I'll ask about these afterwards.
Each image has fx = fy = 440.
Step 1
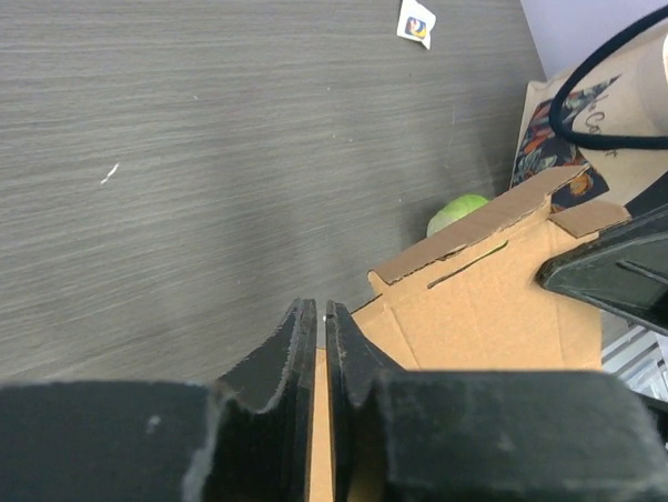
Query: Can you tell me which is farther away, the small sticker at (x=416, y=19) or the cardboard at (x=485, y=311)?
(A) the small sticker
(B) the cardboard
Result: (A)
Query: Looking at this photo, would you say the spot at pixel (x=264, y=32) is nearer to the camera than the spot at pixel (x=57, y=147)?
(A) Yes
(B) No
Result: (B)
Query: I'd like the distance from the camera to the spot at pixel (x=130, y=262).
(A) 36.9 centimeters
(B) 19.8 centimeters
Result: (A)
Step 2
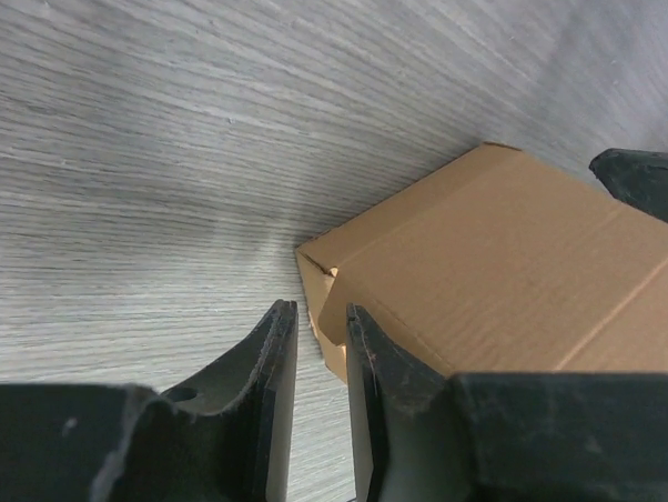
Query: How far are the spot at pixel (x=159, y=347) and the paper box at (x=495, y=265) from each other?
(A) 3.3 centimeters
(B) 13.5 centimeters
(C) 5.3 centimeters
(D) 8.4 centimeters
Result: (B)
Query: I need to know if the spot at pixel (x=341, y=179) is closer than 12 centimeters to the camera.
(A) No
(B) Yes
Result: (A)
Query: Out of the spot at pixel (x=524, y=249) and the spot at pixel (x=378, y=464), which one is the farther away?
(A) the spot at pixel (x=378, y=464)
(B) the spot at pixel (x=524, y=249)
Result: (B)
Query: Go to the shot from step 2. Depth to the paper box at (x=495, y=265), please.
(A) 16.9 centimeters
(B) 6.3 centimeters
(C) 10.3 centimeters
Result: (A)
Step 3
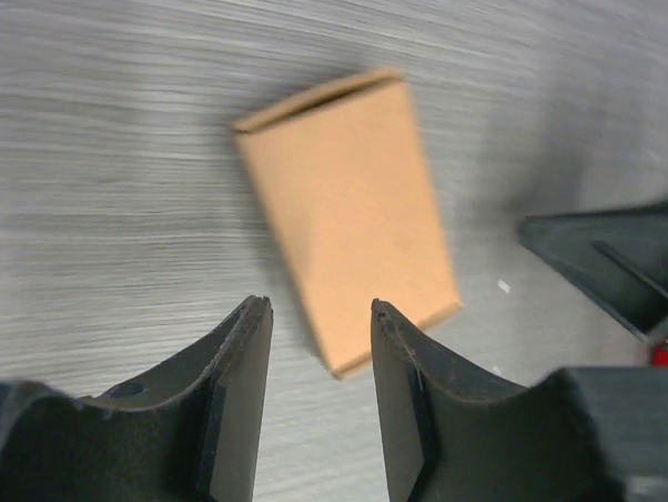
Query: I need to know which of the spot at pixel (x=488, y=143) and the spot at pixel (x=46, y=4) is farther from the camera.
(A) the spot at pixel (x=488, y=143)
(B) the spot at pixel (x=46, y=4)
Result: (A)
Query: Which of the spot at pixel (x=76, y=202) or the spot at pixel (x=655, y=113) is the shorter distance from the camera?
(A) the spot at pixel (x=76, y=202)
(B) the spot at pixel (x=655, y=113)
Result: (A)
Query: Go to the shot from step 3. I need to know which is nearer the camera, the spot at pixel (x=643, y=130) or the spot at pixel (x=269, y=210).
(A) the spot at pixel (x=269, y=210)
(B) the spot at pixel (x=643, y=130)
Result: (A)
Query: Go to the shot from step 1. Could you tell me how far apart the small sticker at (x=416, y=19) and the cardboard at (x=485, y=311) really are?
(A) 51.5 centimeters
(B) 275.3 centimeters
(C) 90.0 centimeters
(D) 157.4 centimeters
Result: (A)
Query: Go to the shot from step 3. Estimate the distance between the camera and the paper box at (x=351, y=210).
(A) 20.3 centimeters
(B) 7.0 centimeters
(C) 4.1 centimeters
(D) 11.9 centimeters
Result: (A)
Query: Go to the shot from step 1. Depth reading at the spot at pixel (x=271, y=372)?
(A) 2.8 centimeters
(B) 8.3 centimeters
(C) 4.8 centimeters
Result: (B)
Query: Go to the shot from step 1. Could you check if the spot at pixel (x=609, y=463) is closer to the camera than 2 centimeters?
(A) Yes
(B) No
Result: (B)
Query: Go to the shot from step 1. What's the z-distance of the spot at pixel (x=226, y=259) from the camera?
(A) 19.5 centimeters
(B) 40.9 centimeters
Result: (B)
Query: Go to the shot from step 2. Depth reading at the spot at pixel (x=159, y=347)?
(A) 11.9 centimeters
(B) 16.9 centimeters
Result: (B)
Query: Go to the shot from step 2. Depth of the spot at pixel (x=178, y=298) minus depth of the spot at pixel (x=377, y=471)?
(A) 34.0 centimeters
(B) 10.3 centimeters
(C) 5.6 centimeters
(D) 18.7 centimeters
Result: (B)
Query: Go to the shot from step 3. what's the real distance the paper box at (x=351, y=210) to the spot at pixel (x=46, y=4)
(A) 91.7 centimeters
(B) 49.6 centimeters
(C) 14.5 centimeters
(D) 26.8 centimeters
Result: (C)
